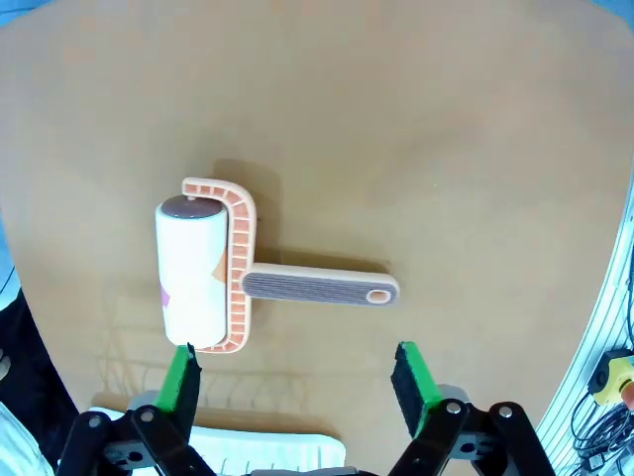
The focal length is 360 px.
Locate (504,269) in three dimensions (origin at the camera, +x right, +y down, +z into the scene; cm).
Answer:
(15.5, 1.9, 26.8)

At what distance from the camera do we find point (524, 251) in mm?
260

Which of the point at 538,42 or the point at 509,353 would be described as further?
the point at 509,353

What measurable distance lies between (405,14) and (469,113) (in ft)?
0.260

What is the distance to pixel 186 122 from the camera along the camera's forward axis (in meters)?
0.227

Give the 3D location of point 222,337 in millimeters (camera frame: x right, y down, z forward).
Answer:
(-72, 70, 260)

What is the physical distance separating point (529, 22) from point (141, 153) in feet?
0.981

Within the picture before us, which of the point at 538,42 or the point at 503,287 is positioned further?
the point at 503,287

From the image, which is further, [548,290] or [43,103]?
[548,290]

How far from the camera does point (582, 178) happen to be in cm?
22.9

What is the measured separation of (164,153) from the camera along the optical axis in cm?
23.7

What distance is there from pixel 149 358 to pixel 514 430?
339 mm

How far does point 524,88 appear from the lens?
0.676 feet

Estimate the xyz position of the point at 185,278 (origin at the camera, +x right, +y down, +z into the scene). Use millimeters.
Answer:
(-87, 21, 224)

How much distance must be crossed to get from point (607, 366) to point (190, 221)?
582 mm

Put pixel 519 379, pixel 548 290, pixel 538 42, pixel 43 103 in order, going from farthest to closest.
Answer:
pixel 519 379 → pixel 548 290 → pixel 43 103 → pixel 538 42

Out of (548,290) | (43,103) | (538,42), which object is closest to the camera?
(538,42)

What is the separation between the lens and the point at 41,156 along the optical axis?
0.236 meters

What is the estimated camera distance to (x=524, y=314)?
0.942 ft

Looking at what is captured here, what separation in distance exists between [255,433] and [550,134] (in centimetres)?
39.1

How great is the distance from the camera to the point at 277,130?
22.9cm

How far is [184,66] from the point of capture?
211mm

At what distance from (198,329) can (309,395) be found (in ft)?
0.485
